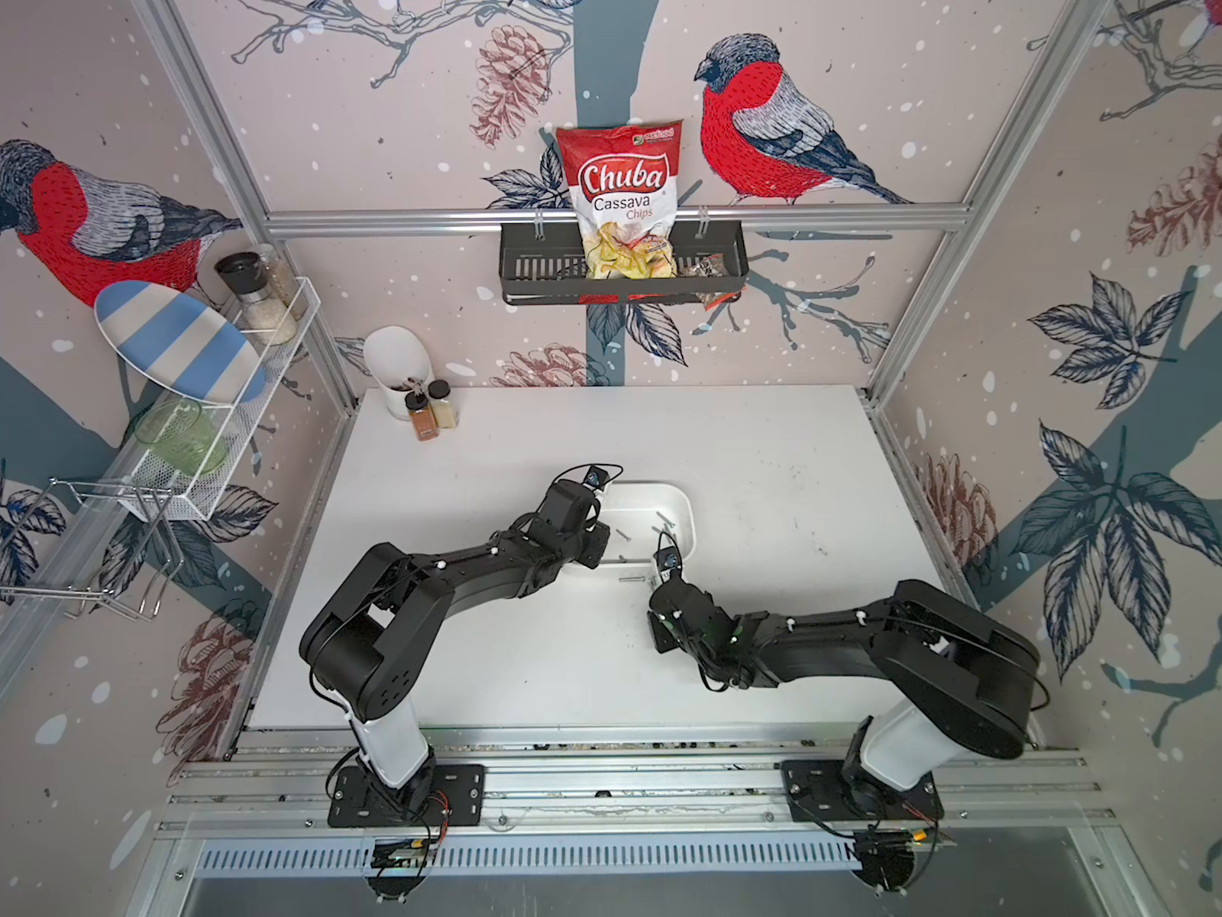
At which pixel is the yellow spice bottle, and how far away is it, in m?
(441, 402), 1.122 m
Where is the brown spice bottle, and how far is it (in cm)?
(425, 426), 112.9 cm
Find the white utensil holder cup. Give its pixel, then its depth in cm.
(396, 358), 112.9 cm
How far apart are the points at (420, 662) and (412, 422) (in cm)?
69.7
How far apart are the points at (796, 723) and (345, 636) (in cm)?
66.6
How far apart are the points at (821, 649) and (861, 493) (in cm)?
60.8
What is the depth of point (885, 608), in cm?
51.7
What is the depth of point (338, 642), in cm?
46.4
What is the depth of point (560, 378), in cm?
125.8
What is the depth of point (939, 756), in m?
0.538
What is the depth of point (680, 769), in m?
0.782
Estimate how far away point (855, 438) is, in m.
1.169
